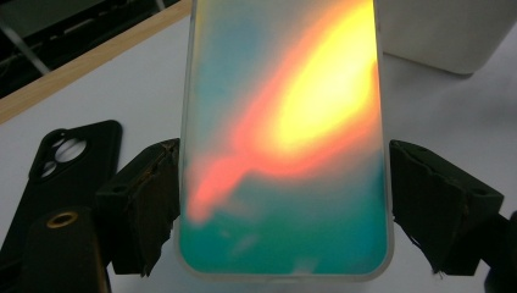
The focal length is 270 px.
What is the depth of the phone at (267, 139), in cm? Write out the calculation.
Real size ≈ 7.0 cm
Edges: (182, 139), (382, 139)
Size in pixels = 382 - 182 = 200 px
Depth = focal length * real size / size in pixels = 270 * 7.0 / 200 = 9.4 cm
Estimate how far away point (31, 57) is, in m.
1.325
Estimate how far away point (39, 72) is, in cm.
149.2
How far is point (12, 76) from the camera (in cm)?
146.3
